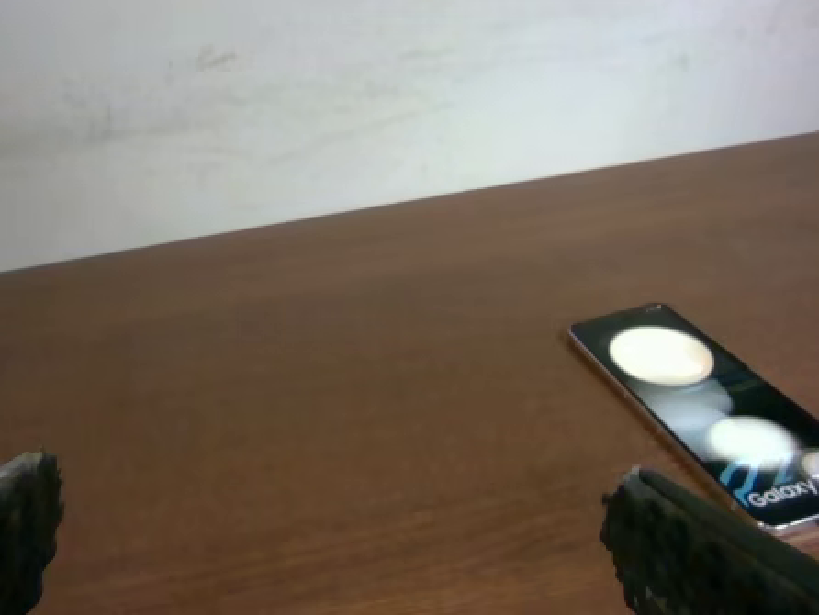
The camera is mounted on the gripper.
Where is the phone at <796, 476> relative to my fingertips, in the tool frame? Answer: 20.9 cm right, 12.7 cm down and 13.6 cm forward
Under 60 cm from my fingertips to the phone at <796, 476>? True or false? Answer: true
